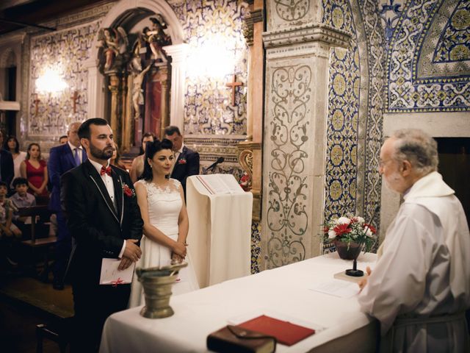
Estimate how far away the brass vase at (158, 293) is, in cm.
229.7
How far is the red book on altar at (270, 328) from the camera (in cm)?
220.7
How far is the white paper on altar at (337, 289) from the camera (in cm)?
288.9
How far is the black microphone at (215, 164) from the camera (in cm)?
665.6
